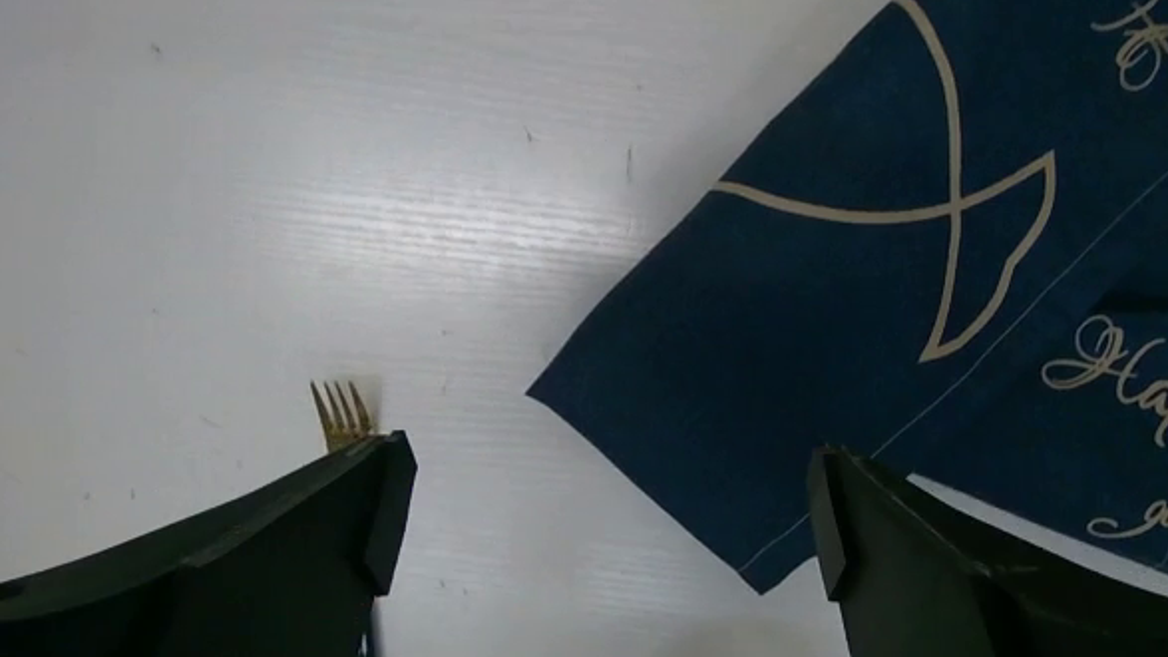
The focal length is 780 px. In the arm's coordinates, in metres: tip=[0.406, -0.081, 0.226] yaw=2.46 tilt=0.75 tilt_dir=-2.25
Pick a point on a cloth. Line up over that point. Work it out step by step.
Cloth: pixel (1059, 94)
Where the gripper would land: (624, 357)
Offset right in the image ≈ 0.174 m
Offset up in the image ≈ 0.106 m
Image right, in the arm's axes = (cos(yaw), sin(yaw)) = (cos(2.46), sin(2.46)) = (-0.777, 0.630)
Image up, in the arm's axes = (-sin(yaw), cos(yaw)) = (-0.630, -0.777)
Move = offset right × image right + offset up × image up = 0.174 × (-0.777, 0.630) + 0.106 × (-0.630, -0.777) = (-0.202, 0.027) m
Goal = tip + move = (0.406, -0.081) + (-0.202, 0.027) = (0.204, -0.054) m
Distance to move = √((-0.202)² + 0.027²) = 0.204 m
Lined up to begin with (within 0.02 m)? 0.204 ≥ 0.02, so no
